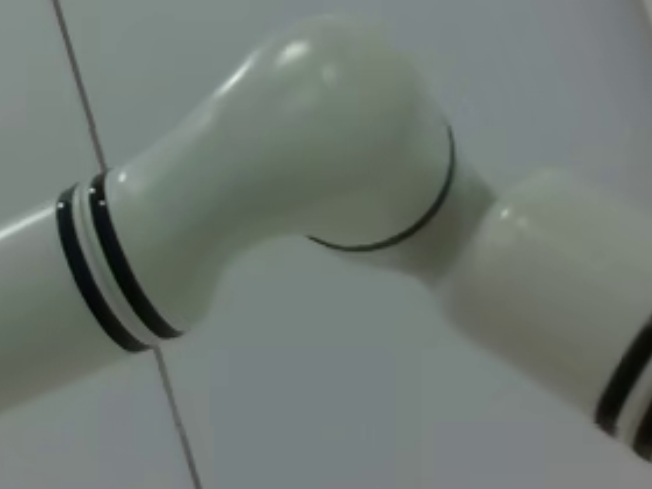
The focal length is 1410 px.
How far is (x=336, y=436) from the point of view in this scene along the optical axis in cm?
82.4

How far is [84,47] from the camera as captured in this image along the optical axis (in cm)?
82.3

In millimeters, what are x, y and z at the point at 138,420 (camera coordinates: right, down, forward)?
(-106, 100, 795)

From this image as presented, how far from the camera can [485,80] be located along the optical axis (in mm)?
888

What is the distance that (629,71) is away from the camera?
918 mm

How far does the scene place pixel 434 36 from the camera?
0.884 m

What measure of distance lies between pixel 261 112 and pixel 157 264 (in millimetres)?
56

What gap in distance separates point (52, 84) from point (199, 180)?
1.403ft

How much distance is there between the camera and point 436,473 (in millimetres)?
836

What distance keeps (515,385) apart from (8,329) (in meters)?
0.488

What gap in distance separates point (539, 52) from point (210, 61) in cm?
21.0

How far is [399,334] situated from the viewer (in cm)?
84.5

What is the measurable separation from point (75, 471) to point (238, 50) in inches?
10.58

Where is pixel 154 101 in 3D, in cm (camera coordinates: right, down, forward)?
(-10.1, -8.5, 82.9)

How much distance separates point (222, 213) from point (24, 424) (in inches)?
16.05

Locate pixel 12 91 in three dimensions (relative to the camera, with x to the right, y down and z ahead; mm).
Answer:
(-182, -89, 807)

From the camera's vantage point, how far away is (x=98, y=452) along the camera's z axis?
786 millimetres

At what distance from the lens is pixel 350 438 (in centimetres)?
82.6
